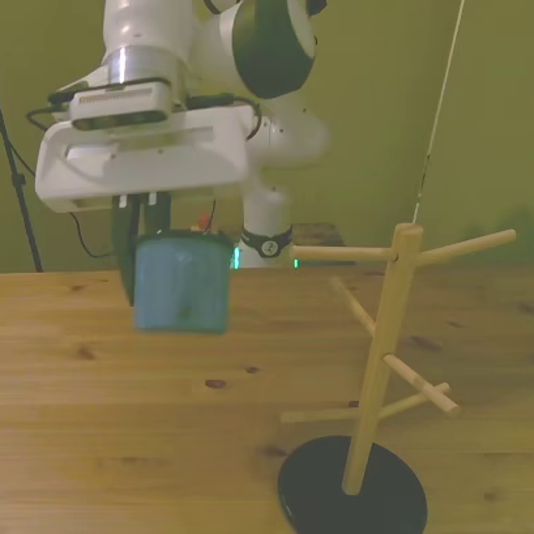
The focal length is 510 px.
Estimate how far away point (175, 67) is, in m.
0.464
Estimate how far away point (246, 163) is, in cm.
43.8
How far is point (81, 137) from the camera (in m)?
0.482
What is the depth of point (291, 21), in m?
0.480
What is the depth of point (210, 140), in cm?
44.6
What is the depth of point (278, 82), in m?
0.504
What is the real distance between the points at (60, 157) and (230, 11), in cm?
22.1
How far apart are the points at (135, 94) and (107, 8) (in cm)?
10.3
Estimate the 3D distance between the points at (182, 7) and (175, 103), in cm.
9.9
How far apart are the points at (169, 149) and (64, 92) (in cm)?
11.7
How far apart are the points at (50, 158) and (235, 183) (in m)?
0.176
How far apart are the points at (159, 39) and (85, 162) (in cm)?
12.8
